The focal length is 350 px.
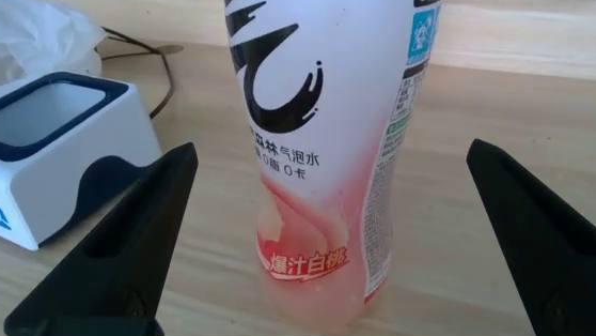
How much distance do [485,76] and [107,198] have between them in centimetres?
40.8

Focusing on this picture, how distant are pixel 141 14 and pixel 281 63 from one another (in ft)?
1.916

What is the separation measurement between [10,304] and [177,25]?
0.474 metres

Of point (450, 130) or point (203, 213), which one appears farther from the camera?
point (450, 130)

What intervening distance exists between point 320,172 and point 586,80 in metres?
0.433

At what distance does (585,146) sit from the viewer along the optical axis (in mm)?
282

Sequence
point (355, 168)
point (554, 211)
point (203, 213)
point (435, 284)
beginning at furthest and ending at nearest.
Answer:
point (203, 213)
point (435, 284)
point (355, 168)
point (554, 211)

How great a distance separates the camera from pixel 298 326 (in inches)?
6.85

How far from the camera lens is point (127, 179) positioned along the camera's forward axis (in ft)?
0.852

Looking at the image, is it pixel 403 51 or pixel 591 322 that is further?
pixel 403 51

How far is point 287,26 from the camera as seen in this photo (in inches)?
3.24

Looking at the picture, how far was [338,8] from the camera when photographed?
0.078 m

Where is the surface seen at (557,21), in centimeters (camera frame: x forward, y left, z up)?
(38.7, -29.8, 16.8)

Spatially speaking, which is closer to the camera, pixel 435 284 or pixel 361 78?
pixel 361 78

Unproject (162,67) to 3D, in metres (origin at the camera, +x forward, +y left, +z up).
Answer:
(0.471, 0.182, 0.135)

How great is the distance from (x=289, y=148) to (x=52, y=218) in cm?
18.5

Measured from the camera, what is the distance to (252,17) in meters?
0.086

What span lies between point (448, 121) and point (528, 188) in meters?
0.251

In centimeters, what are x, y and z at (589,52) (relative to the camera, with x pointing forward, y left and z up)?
(39.1, -33.9, 13.4)

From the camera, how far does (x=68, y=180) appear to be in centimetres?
21.8

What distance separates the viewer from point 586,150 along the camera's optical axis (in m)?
0.277

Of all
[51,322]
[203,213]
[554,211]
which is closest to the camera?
[51,322]

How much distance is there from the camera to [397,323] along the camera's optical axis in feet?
0.566
